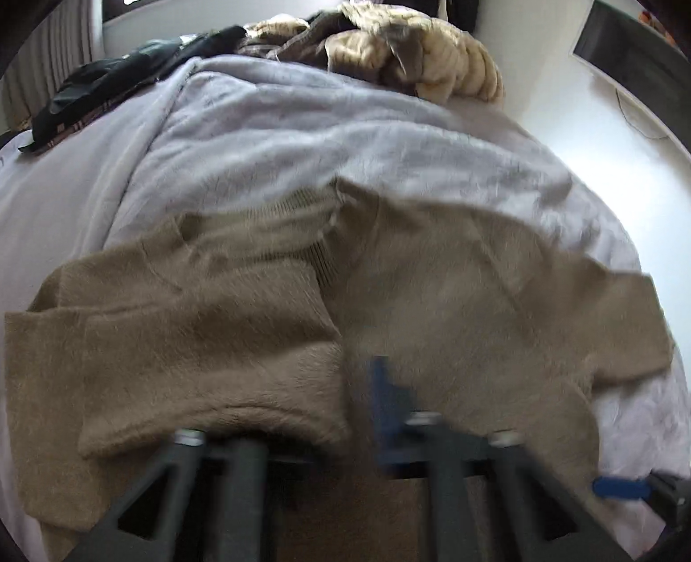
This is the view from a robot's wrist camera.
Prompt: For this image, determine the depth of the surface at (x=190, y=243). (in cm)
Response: roughly 17.0 cm

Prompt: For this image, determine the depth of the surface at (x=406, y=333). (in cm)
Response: roughly 15.2 cm

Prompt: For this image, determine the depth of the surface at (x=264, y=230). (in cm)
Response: roughly 17.5 cm

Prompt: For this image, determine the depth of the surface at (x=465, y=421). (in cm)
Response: roughly 12.8 cm

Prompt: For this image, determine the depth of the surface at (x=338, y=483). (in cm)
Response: roughly 10.5 cm

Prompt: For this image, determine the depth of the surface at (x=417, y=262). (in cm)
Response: roughly 18.0 cm

